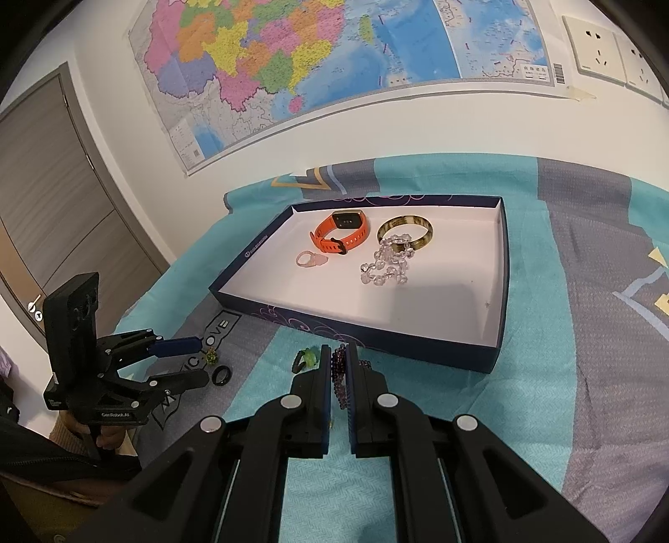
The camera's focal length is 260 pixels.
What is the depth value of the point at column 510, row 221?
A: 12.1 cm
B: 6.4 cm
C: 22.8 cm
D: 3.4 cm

C

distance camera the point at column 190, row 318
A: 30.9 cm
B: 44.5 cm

A

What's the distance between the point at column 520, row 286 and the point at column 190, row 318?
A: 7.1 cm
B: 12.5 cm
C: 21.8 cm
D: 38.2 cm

D

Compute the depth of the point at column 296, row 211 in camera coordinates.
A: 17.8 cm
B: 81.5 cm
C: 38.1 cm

C

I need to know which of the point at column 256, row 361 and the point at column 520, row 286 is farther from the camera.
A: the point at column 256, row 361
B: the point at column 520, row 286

A

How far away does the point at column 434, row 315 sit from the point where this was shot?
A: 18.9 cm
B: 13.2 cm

A

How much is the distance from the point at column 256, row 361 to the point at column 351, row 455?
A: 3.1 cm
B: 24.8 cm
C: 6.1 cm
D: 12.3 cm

D

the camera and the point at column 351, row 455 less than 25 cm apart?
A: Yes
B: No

A

